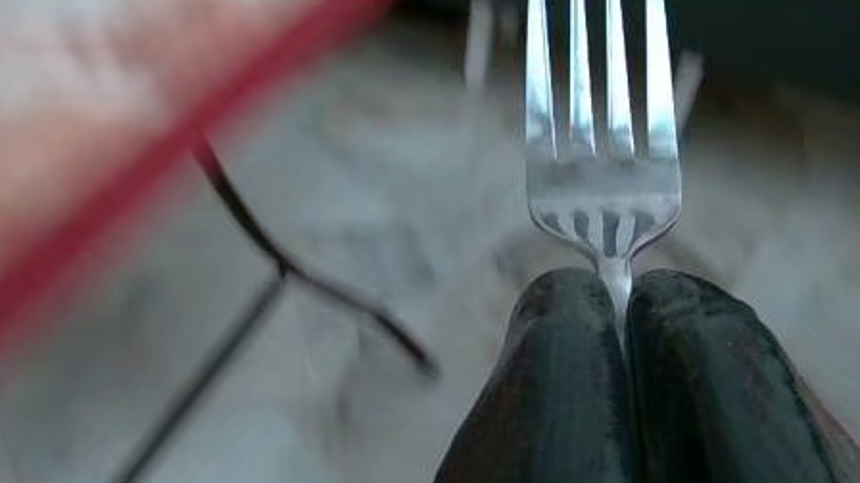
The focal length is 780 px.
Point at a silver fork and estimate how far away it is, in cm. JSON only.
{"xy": [609, 198], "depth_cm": 11.4}
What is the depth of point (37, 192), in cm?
12.3
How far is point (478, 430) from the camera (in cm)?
6.7
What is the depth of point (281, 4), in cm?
17.3
